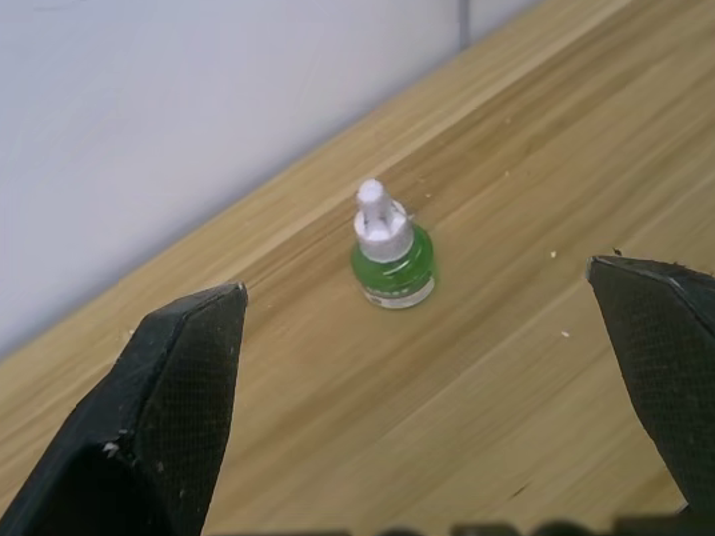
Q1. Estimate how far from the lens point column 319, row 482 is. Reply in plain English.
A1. 24.2 cm, roughly.

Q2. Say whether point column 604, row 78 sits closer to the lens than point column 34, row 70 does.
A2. No.

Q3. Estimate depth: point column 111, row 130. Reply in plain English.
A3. That's 29.3 cm.

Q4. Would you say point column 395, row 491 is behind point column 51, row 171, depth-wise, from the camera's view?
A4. No.

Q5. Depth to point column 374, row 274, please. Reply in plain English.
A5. Depth: 26.6 cm.

